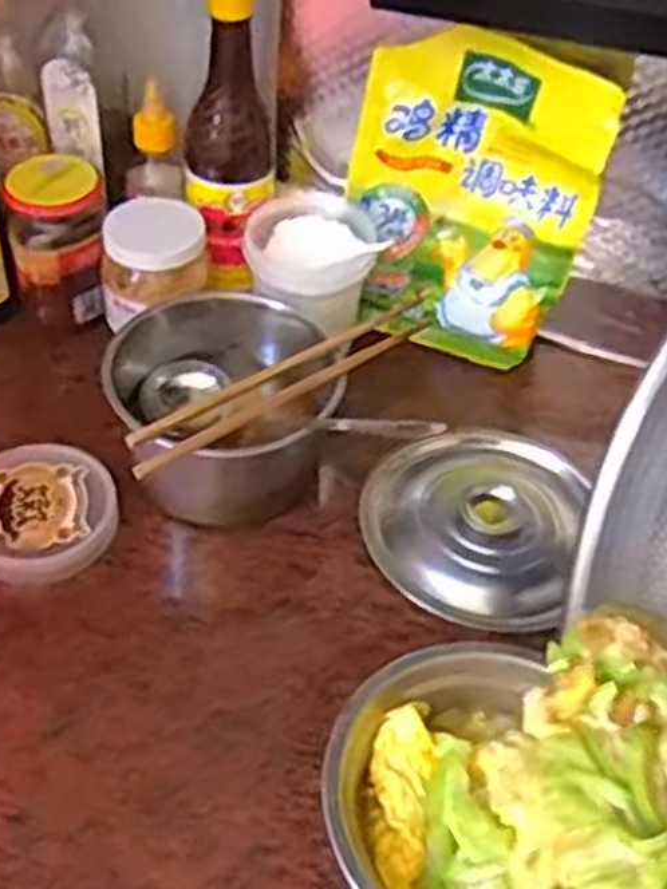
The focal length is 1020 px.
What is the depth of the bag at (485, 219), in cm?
74.4
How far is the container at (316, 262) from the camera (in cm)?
78.0
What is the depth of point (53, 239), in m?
0.75
